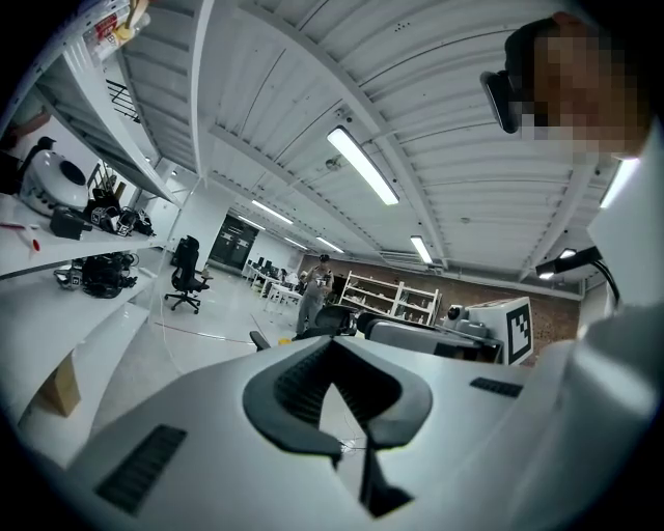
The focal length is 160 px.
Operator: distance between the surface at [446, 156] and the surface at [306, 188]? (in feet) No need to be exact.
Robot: 7
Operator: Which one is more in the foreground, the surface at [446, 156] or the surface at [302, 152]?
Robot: surface at [446, 156]
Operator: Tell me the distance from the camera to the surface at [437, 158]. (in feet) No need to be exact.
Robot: 4
